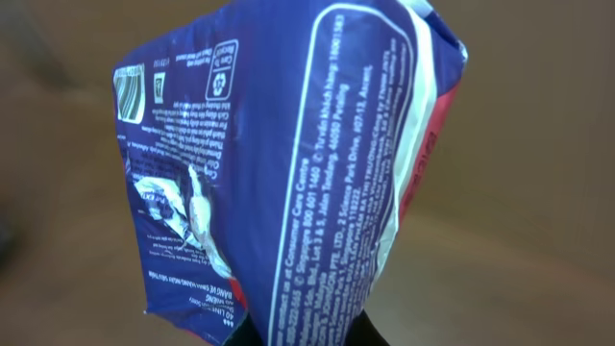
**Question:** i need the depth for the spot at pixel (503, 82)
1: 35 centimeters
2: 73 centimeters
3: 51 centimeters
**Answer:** 1: 35 centimeters

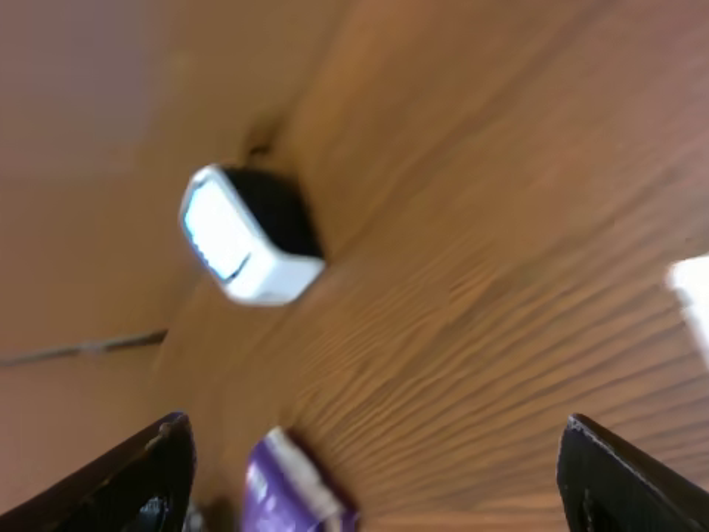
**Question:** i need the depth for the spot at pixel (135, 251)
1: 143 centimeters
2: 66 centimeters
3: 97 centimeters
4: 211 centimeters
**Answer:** 2: 66 centimeters

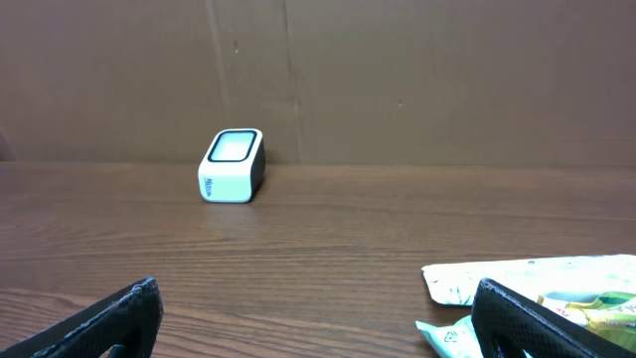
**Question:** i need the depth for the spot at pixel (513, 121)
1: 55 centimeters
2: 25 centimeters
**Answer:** 1: 55 centimeters

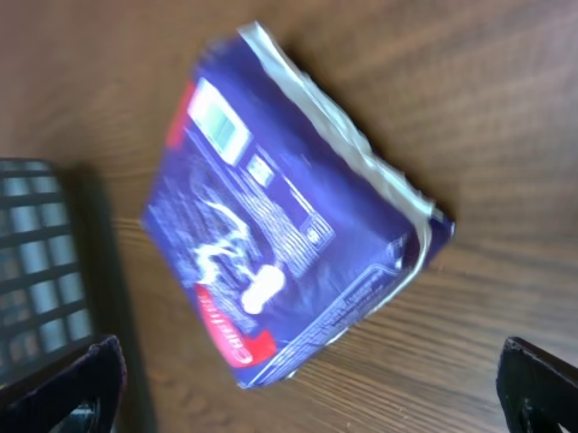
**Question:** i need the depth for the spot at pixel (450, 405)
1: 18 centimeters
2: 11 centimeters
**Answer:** 1: 18 centimeters

